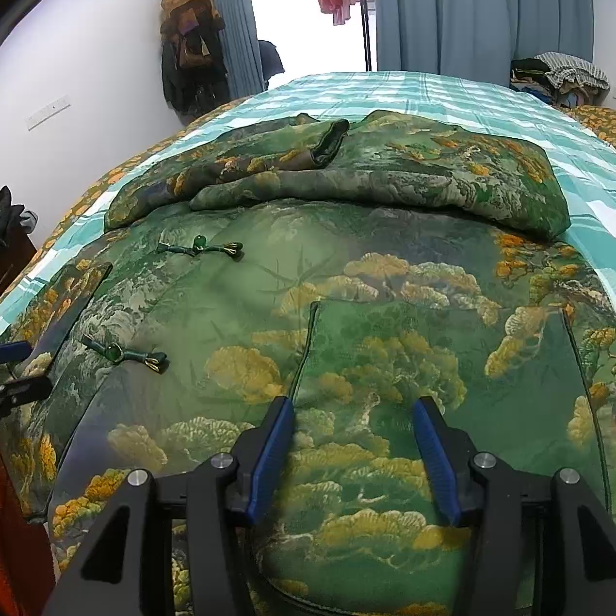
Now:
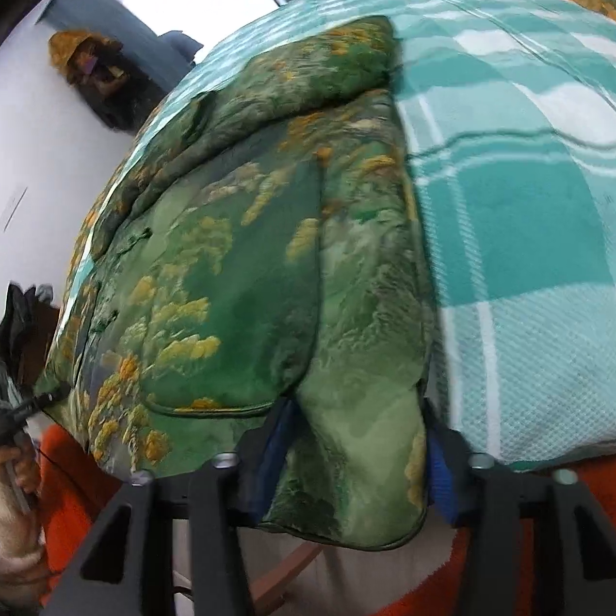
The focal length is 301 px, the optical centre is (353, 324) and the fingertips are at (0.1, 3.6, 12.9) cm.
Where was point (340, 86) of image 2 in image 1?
[549, 224]
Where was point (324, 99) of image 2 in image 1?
[531, 227]
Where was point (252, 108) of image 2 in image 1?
[451, 183]
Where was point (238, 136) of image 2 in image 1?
[413, 202]
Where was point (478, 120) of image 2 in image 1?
out of view
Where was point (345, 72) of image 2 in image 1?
[553, 210]
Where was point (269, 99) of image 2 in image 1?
[474, 186]
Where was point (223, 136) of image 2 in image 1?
[394, 189]
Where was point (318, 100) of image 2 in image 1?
[524, 224]
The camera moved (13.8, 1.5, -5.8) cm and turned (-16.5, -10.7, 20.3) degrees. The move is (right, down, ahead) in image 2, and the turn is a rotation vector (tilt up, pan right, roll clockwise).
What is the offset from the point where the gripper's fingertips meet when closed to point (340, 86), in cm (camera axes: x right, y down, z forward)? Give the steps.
Same point in image 1: (549, 224)
Lens distortion: too large to triangulate
Depth by eye ≈ 18.3 cm
Right of the camera ≈ -1.0 cm
Down from the camera ≈ -18.8 cm
From the fingertips = (right, down, depth) − fingertips = (-1.0, -18.8, 18.3) − (0.1, 3.6, 12.9) = (-1.1, -22.4, 5.4) cm
Between the fingers? no
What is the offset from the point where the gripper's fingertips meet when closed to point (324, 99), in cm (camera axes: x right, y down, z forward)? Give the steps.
Same point in image 1: (531, 227)
Lens distortion: too large to triangulate
Depth by eye ≈ 19.1 cm
Right of the camera ≈ -2.3 cm
Down from the camera ≈ -18.1 cm
From the fingertips = (right, down, depth) − fingertips = (-2.3, -18.1, 19.1) − (0.1, 3.6, 12.9) = (-2.4, -21.7, 6.2) cm
Between the fingers? no
